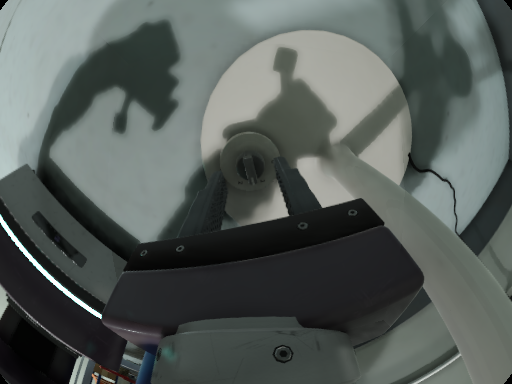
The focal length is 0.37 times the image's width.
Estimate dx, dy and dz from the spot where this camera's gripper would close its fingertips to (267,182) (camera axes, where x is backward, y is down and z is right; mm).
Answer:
(-41, 5, 20)

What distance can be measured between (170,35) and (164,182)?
0.684ft

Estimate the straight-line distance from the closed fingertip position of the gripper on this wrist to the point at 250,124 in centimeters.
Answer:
6.2

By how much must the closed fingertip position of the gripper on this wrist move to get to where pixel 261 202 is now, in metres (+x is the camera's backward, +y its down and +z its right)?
(-0.067, 0.031, 0.013)

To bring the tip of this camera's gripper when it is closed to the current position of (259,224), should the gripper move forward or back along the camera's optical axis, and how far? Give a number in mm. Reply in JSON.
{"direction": "back", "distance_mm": 109}

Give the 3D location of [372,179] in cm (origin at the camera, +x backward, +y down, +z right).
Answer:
(-12.5, -1.0, 8.9)

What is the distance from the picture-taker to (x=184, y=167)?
25.0 cm

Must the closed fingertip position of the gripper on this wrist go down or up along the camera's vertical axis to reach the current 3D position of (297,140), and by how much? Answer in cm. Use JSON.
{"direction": "up", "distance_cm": 4.1}

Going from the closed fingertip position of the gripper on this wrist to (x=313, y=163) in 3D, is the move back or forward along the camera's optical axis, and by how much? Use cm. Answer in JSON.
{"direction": "forward", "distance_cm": 2.9}

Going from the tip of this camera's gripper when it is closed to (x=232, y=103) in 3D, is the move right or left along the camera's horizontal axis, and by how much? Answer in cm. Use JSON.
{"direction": "left", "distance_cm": 2.1}

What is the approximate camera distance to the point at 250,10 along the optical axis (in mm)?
156

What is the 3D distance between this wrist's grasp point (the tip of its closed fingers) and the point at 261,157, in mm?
29

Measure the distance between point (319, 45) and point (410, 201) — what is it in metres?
0.193

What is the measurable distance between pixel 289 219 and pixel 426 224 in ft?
0.260

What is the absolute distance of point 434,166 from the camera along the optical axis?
0.859 feet

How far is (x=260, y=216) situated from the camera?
10.49 inches

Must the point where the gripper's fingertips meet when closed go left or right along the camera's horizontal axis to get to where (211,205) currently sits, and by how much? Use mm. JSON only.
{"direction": "left", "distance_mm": 25}

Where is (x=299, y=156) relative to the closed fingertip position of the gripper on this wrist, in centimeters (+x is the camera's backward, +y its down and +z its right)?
(-2.7, -2.4, 5.6)

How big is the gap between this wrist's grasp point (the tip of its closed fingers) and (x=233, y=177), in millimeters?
41

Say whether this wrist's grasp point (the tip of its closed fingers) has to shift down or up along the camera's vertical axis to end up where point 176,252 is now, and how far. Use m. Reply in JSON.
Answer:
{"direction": "down", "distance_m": 0.042}
